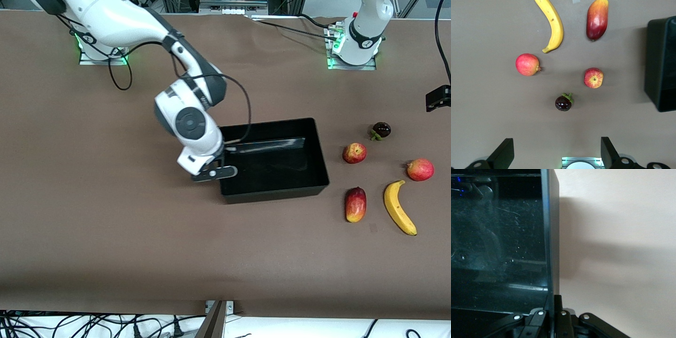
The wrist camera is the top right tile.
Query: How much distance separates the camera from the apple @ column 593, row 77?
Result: 18.9 in
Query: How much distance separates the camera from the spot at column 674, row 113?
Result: 21.8 in
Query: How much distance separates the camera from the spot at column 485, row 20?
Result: 20.3 in
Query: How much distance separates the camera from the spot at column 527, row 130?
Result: 25.5 in
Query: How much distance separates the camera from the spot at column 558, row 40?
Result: 19.1 in
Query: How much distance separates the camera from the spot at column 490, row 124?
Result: 25.9 in
